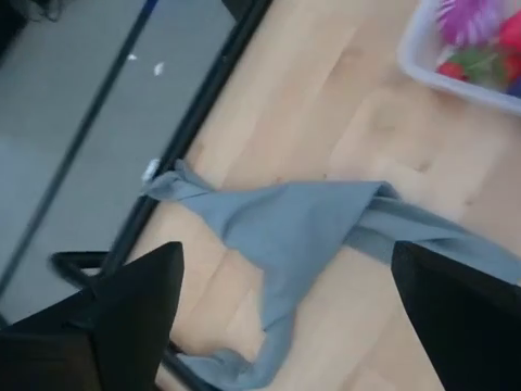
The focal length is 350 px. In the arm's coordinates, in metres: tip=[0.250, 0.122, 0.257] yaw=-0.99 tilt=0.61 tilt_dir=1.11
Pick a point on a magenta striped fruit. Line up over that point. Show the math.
Magenta striped fruit: at (469, 17)
Where the gripper would land: (358, 259)
Offset right in the image ≈ 0.111 m
Offset up in the image ≈ 0.211 m
Image right, in the arm's axes = (cos(yaw), sin(yaw)) = (cos(-0.99), sin(-0.99)) = (0.549, -0.836)
Image up, in the arm's axes = (-sin(yaw), cos(yaw)) = (0.836, 0.549)
Move = offset right · image right + offset up · image up = 0.111 · (0.549, -0.836) + 0.211 · (0.836, 0.549) = (0.237, 0.023) m
Target = tip + move = (0.250, 0.122) + (0.237, 0.023) = (0.487, 0.145) m
Length of the move = √(0.237² + 0.023²) = 0.238 m
Lined up before the move (within 0.02 m)? 0.238 ≥ 0.02, so no
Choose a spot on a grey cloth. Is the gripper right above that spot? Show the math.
Grey cloth: at (289, 223)
Where the gripper would land: (358, 259)
Offset right in the image ≈ -0.059 m
Offset up in the image ≈ 0.035 m
Image right, in the arm's axes = (cos(yaw), sin(yaw)) = (cos(-0.99), sin(-0.99)) = (0.549, -0.836)
Image up, in the arm's axes = (-sin(yaw), cos(yaw)) = (0.836, 0.549)
Move = offset right · image right + offset up · image up = -0.059 · (0.549, -0.836) + 0.035 · (0.836, 0.549) = (-0.003, 0.069) m
Target = tip + move = (0.250, 0.122) + (-0.003, 0.069) = (0.247, 0.191) m
Length of the move = √((-0.003)² + 0.069²) = 0.069 m
Lined up (within 0.02 m)? 0.069 ≥ 0.02, so no
